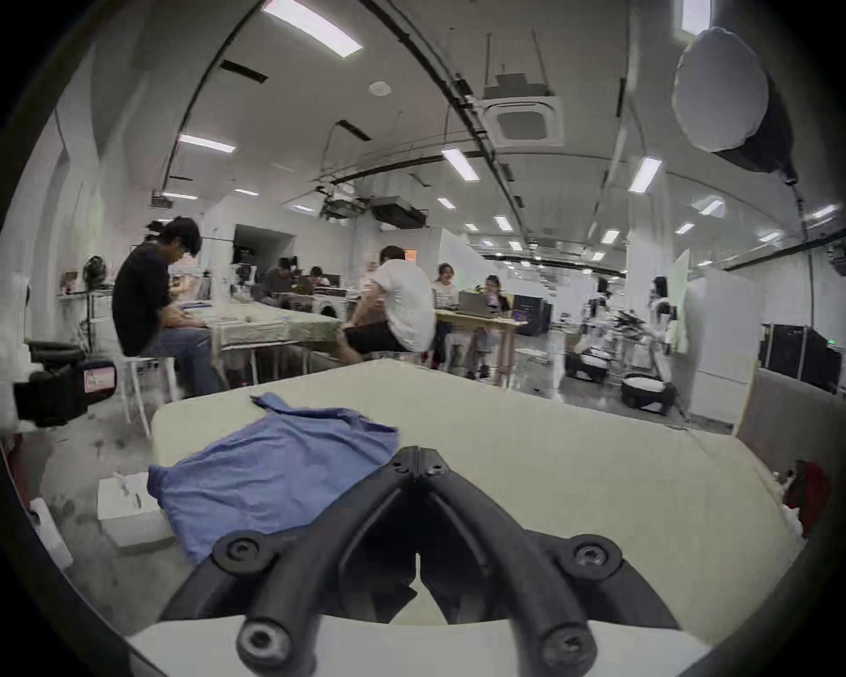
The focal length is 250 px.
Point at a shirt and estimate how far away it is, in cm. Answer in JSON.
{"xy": [410, 309], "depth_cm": 170.4}
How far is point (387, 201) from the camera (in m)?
6.10
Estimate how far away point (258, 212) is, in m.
5.17
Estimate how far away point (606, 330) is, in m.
3.02
